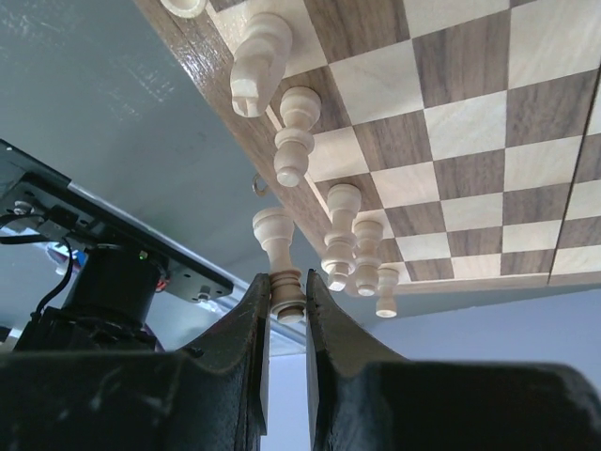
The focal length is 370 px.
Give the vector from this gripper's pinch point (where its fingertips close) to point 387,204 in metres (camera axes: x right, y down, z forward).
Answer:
(0.051, -0.033, 0.052)

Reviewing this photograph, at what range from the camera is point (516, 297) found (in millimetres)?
328

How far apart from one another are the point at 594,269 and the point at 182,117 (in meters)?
0.266

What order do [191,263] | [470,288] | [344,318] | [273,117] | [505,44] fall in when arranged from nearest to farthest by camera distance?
[344,318] → [505,44] → [273,117] → [470,288] → [191,263]

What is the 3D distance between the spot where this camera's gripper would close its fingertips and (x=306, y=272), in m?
0.187

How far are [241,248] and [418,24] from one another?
0.756 ft

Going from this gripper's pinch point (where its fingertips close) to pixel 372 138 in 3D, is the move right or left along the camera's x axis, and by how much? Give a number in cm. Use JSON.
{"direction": "right", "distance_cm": 3.6}

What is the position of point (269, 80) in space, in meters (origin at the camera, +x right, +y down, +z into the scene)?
(-0.010, -0.046, 0.113)

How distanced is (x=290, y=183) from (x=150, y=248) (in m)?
0.220

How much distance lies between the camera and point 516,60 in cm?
12.6

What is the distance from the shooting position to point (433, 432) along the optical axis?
30 millimetres

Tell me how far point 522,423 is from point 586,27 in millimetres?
135

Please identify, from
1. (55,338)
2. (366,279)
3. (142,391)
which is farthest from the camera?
(55,338)

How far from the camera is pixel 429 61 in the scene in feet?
0.425

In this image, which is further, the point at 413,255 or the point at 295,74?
the point at 413,255

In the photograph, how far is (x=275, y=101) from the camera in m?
0.153

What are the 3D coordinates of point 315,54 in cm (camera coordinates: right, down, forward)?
(0.6, -6.3, 13.3)

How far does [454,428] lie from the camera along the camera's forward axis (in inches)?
1.19

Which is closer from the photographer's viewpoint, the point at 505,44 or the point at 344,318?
the point at 344,318

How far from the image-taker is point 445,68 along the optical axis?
131mm

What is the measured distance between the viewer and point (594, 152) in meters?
0.154

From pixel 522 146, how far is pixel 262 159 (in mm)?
118

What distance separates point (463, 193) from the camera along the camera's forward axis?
0.609 ft

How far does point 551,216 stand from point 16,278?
1.719ft

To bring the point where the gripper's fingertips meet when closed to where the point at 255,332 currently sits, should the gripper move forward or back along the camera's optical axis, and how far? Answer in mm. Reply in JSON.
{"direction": "back", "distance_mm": 63}

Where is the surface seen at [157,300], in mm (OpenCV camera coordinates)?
(-171, 85, 438)

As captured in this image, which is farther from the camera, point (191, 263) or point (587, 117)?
point (191, 263)
